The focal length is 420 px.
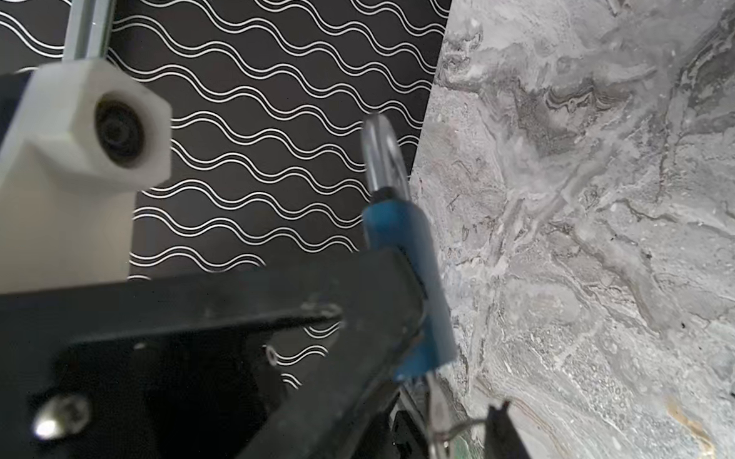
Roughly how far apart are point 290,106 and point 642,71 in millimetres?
442

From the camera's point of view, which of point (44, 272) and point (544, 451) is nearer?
point (44, 272)

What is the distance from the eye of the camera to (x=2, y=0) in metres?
0.48

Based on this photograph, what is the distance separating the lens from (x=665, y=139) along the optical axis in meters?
0.23

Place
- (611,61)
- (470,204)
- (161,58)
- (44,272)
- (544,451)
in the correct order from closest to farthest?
(44,272), (611,61), (544,451), (470,204), (161,58)

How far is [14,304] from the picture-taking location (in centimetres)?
8.7

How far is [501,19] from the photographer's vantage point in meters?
0.42

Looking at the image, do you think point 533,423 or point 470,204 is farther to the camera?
point 470,204

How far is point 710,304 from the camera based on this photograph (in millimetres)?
199

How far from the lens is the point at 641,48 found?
0.833 feet

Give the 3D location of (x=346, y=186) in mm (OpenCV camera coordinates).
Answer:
(-27, -62, 633)

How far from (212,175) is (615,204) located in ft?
1.58

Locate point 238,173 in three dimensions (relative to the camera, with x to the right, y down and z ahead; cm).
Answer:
(-16.3, -7.2, 58.6)

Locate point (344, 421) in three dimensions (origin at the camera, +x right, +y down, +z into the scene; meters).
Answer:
(-0.003, 0.032, 0.080)

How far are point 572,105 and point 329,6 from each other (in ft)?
1.26

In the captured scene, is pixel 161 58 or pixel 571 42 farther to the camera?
pixel 161 58

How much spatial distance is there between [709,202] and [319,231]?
50.3 cm

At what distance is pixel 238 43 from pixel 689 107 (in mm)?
504

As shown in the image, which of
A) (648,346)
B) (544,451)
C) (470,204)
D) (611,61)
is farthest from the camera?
(470,204)

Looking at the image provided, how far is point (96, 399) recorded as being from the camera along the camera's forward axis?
0.09m

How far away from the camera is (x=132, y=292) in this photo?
89 millimetres

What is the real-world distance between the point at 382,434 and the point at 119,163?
0.349 feet

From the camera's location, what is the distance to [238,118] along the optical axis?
0.57 meters
